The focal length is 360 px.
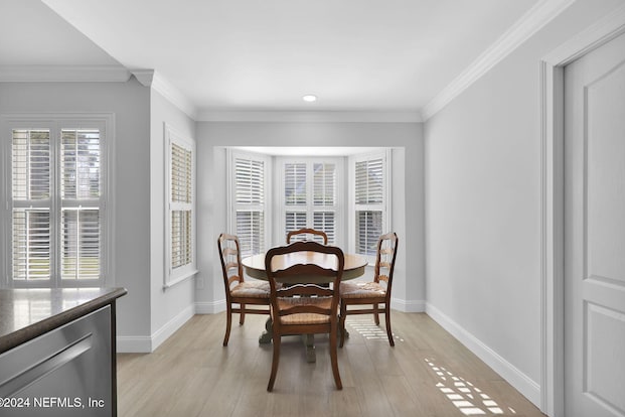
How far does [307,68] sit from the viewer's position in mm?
3097

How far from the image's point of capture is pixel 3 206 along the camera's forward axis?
318 cm

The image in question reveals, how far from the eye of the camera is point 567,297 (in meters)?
2.08

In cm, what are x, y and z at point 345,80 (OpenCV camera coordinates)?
(31, -119, 337)

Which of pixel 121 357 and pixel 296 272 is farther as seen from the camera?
pixel 121 357

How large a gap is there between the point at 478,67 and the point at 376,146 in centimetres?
162

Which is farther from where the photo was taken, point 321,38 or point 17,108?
point 17,108

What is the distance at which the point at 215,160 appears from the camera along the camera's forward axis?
4439 millimetres

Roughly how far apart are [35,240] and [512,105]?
13.1 feet

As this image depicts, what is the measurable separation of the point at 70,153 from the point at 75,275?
1.06m

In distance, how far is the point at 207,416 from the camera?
85.4 inches

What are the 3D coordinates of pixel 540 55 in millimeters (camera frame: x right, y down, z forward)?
(1391, -928, 2201)

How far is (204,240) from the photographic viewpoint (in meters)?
4.37

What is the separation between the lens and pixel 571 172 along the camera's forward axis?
204 centimetres

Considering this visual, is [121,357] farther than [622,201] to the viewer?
Yes

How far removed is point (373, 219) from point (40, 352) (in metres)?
4.15

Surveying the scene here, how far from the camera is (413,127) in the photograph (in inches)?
174

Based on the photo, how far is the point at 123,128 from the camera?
321cm

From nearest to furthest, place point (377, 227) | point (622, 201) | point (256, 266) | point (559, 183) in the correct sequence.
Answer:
1. point (622, 201)
2. point (559, 183)
3. point (256, 266)
4. point (377, 227)

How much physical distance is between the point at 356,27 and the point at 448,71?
116 centimetres

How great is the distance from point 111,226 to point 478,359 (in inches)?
130

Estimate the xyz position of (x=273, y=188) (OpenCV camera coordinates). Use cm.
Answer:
(-57, -28, 524)

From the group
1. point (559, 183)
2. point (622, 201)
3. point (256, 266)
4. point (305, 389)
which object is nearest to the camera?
point (622, 201)
